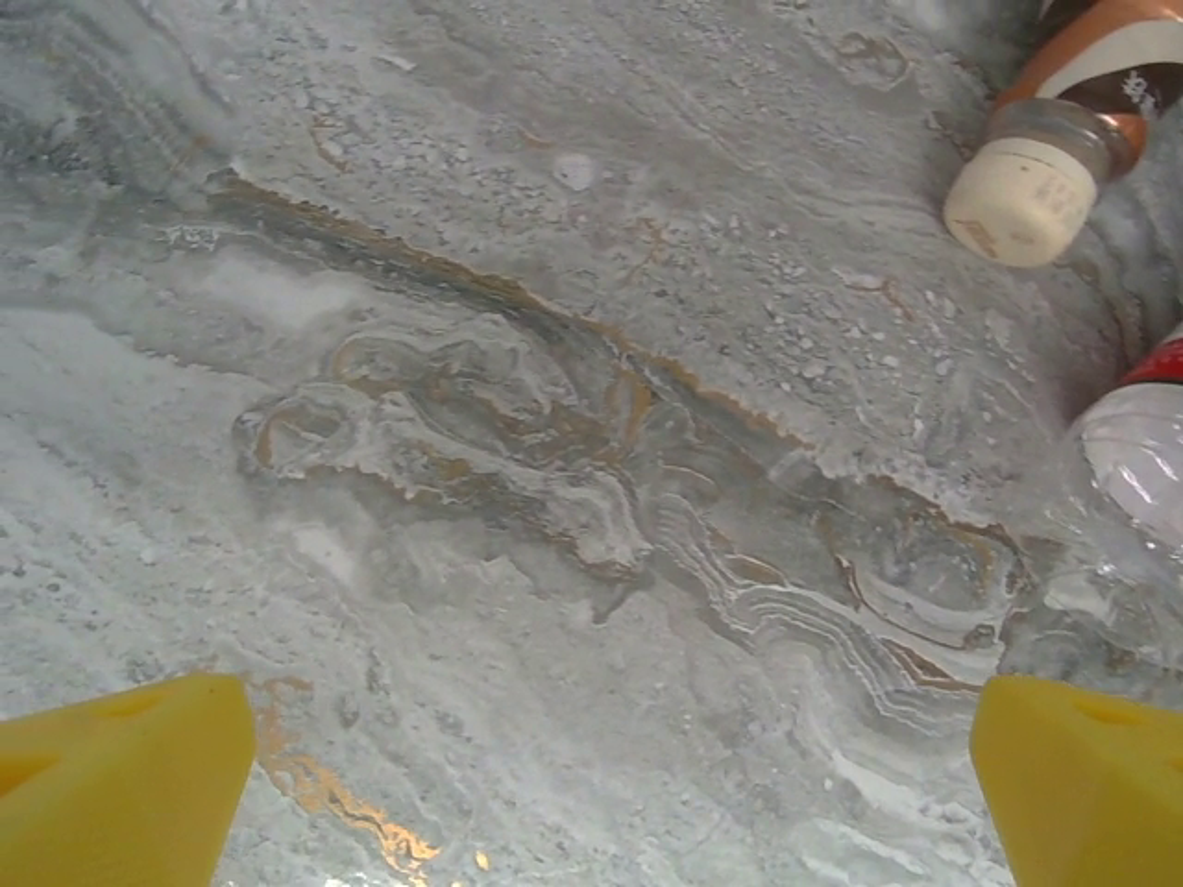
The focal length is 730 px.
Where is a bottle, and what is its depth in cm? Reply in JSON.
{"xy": [1069, 128], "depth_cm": 17.4}
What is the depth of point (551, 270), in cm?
18.7
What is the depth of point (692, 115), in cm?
19.7
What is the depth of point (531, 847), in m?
0.173
